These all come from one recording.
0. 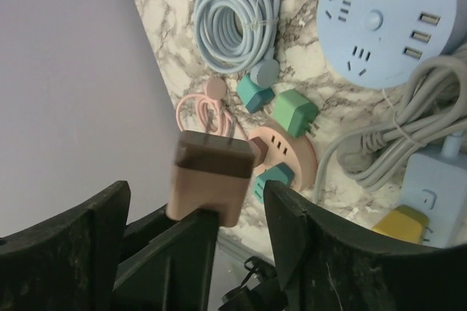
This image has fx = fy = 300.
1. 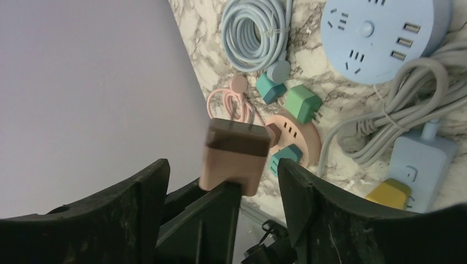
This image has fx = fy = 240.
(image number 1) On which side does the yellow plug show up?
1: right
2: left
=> 1
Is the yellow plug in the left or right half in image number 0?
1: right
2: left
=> 1
